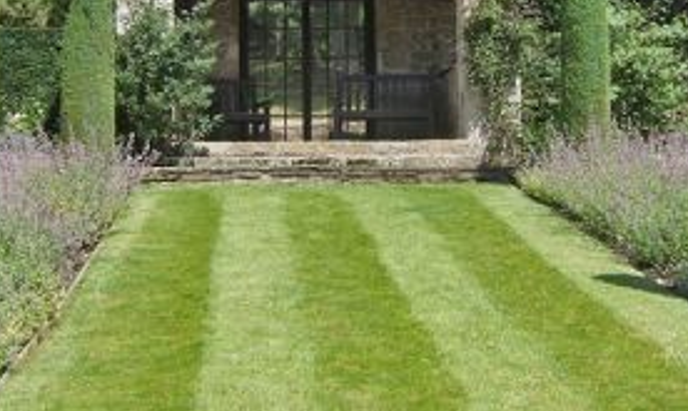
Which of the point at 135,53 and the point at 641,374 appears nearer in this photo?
the point at 641,374

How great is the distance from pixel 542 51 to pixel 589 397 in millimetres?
11604

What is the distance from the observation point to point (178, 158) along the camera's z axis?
59.7 feet

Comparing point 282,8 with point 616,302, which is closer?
point 616,302

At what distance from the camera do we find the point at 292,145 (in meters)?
19.4

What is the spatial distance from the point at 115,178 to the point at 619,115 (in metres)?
7.80

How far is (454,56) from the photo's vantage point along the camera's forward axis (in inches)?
816

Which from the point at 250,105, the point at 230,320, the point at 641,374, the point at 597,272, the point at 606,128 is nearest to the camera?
the point at 641,374

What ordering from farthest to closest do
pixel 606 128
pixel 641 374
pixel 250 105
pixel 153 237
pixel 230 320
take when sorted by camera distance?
pixel 250 105 > pixel 606 128 > pixel 153 237 > pixel 230 320 > pixel 641 374

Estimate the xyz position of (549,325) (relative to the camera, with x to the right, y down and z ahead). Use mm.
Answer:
(1322, 766, 8908)

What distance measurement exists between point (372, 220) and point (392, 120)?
277 inches

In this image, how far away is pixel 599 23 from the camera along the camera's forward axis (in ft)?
53.6

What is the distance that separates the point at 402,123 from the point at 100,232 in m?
9.56

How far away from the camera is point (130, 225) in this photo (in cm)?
1358

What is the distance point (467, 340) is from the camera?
27.9ft

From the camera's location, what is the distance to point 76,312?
9488 mm

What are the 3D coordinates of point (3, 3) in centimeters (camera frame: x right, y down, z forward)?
(-637, -378, 2569)

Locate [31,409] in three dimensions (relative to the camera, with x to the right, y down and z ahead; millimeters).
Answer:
(-1600, 1042, 7149)

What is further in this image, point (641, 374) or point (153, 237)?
point (153, 237)

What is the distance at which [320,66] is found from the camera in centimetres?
2165

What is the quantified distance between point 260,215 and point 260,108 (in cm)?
676

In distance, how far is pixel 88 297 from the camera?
10001mm

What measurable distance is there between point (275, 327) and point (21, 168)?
4104mm
